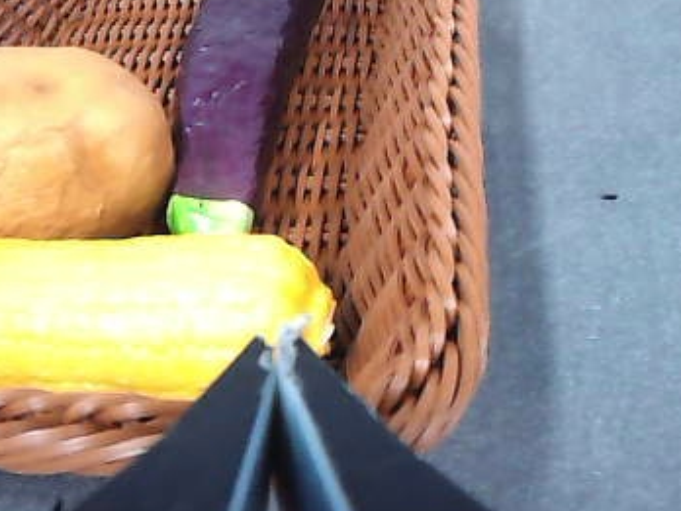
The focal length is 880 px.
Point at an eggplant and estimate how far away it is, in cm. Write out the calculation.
Pixel: (261, 6)
Endpoints: (182, 58), (288, 93)
Size in pixels = sqrt((288 - 182)^2 + (93 - 58)^2) = 112 px
True size ≈ 3.5 cm
Depth = focal length * true size / size in pixels = 880 * 3.5 / 112 = 27.5 cm
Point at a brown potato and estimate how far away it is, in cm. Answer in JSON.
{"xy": [40, 143], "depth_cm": 22.4}
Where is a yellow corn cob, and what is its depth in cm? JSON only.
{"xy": [139, 314], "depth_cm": 19.9}
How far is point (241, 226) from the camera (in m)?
0.24
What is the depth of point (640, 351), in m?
0.24
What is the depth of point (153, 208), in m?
0.25
